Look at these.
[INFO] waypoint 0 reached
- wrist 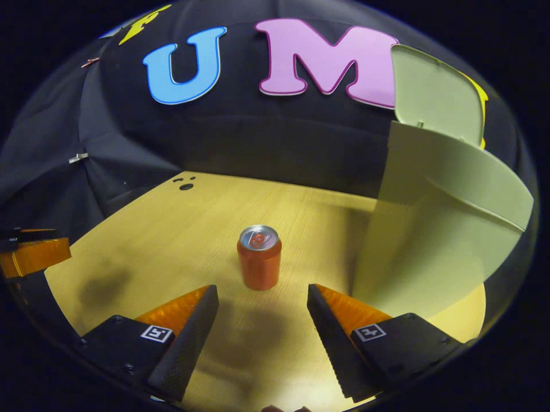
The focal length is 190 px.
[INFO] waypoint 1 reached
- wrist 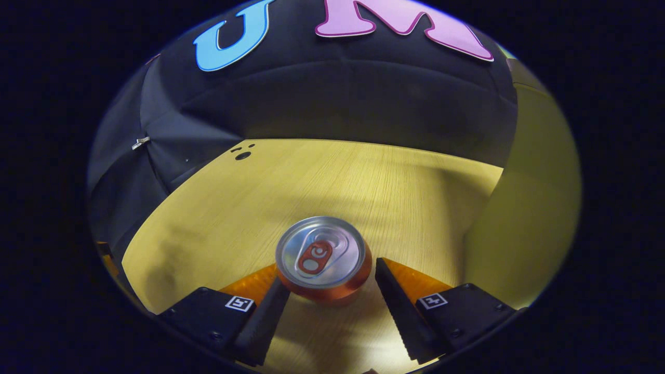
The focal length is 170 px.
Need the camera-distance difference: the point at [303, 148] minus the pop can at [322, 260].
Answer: The point at [303, 148] is more remote from the camera than the pop can at [322, 260] by 0.367 m.
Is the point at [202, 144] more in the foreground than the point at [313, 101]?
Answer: No
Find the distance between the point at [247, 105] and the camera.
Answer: The z-distance from the camera to the point at [247, 105] is 0.390 m.
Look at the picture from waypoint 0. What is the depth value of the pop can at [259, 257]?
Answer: From the look of it, the pop can at [259, 257] is 0.225 m from the camera.
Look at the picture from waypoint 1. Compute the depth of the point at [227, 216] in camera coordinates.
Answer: The picture puts the point at [227, 216] at a depth of 0.260 m.
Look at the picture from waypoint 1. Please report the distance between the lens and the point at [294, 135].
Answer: Looking through the camera, the point at [294, 135] is about 0.484 m away.
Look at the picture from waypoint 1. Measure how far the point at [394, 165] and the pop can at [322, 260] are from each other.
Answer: A straight line from the point at [394, 165] to the pop can at [322, 260] would be 0.319 m long.
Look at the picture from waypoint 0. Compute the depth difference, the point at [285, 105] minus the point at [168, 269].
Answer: The depth of the point at [285, 105] exceeds that of the point at [168, 269] by 0.098 m.
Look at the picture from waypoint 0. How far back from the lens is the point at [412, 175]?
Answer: The depth of the point at [412, 175] is 0.136 m.
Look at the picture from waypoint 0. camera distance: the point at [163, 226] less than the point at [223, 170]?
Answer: Yes
